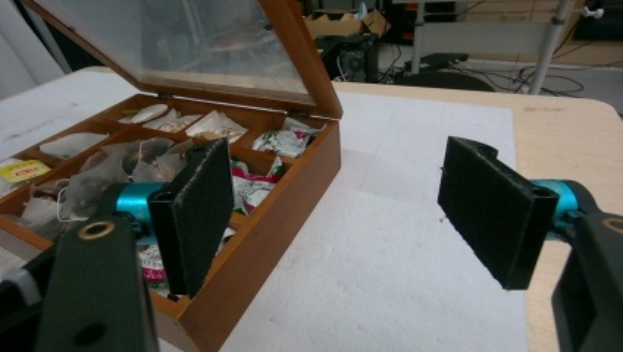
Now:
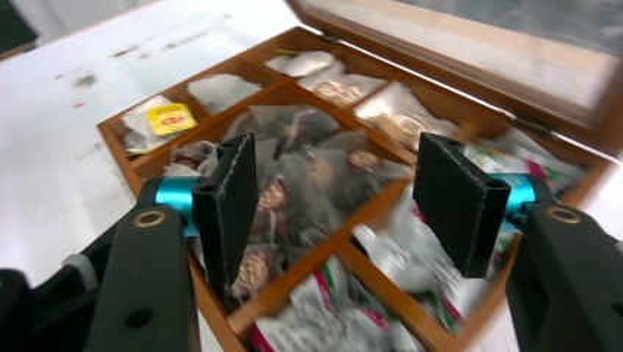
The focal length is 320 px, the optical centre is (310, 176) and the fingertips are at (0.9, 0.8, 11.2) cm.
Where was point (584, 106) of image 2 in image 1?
[304, 93]
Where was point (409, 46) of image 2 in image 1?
[214, 86]
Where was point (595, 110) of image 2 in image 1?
[310, 93]
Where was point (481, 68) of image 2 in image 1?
[255, 88]
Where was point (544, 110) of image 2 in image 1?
[294, 102]
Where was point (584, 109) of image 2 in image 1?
[305, 94]
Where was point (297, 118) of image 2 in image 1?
[142, 145]
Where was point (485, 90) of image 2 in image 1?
[265, 101]
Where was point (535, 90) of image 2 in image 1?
[283, 92]
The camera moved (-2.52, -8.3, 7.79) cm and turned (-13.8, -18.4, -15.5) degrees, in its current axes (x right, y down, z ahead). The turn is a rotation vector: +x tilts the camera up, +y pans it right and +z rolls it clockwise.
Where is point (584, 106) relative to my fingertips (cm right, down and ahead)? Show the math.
Match in image 1: (304, 93)
Lens distortion: small
With the camera's turn undone = (304, 93) rotated by (13.8, 18.4, 15.5) degrees = (453, 12)
Disparity in x = 453 − 584 = -131 px
Pixels from centre = 453 − 310 = 143 px
Depth = (focal length × move right − pixels from centre × move ahead) / disparity = (320 × (-2.52) − 143 × 7.79) / (-131) = (-806.4 − 1113.97) / (-131) = -1920.37 / (-131) = 14.7 cm
Right of the camera = (x − centre x) × depth / focal length = (584 − 310) × 14.7 / 320 = 12.6 cm
Down from the camera = (y − centre y) × depth / focal length = (106 − 176) × 14.7 / 320 = -3.2 cm
From the fingertips = (right, down, depth) − fingertips = (12.6, -3.2, 14.7) − (0.9, 0.8, 11.2) = (11.7, -4.0, 3.5) cm
Is that point where the fingertips would close? no
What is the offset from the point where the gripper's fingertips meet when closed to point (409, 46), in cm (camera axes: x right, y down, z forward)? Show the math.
Match in image 1: (214, 86)
Lens distortion: small
With the camera's turn undone = (214, 86) rotated by (13.8, 18.4, 15.5) degrees = (355, -11)
Disparity in y = -11 − 46 = -57 px
Pixels from centre = -11 − 176 = -187 px
Depth = (focal length × move down − pixels from centre × move ahead) / disparity = (320 × (-8.3) − (-187) × 7.79) / (-57) = (-2656 − (-1456.73)) / (-57) = -1199.27 / (-57) = 21.0 cm
Right of the camera = (x − centre x) × depth / focal length = (409 − 310) × 21.0 / 320 = 6.5 cm
Down from the camera = (y − centre y) × depth / focal length = (46 − 176) × 21.0 / 320 = -8.5 cm
From the fingertips = (right, down, depth) − fingertips = (6.5, -8.5, 21.0) − (0.9, 0.8, 11.2) = (5.6, -9.3, 9.8) cm
Is that point where the fingertips would close? no
